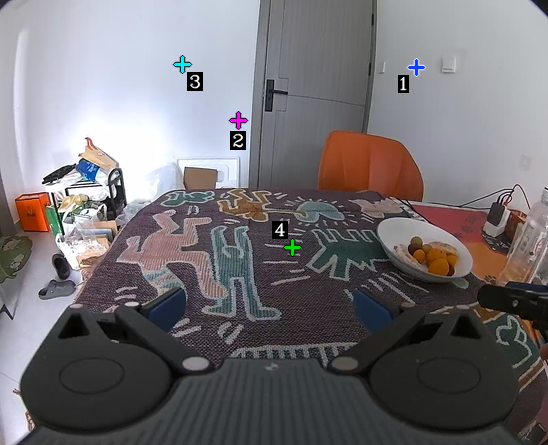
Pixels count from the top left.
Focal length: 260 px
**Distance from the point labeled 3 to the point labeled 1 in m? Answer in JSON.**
{"value_m": 1.49}

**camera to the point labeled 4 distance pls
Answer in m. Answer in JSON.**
{"value_m": 0.43}

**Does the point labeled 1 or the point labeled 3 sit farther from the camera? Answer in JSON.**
{"value": "point labeled 3"}

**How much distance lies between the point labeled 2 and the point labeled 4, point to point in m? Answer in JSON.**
{"value_m": 1.47}

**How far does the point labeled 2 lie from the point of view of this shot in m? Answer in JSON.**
{"value_m": 1.65}

